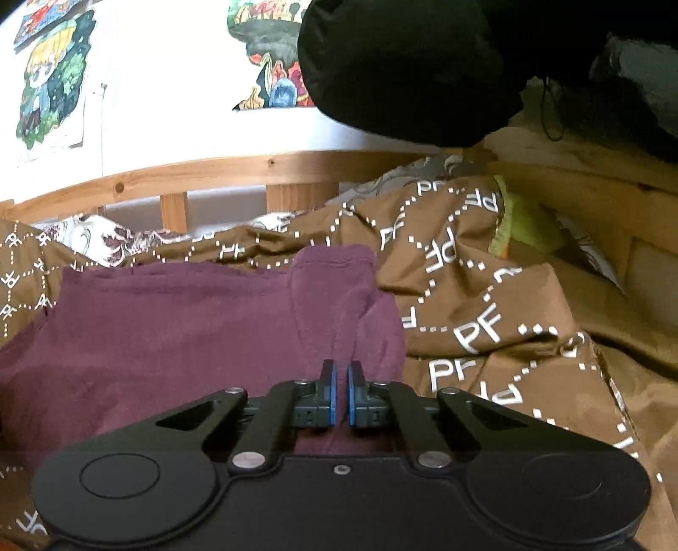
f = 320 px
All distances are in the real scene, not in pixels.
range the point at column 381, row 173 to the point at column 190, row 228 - 13.6 inches.
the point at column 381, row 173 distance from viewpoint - 20.0 inches.
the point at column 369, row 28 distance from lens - 8.1 inches.
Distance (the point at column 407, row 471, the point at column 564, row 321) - 6.3 inches.
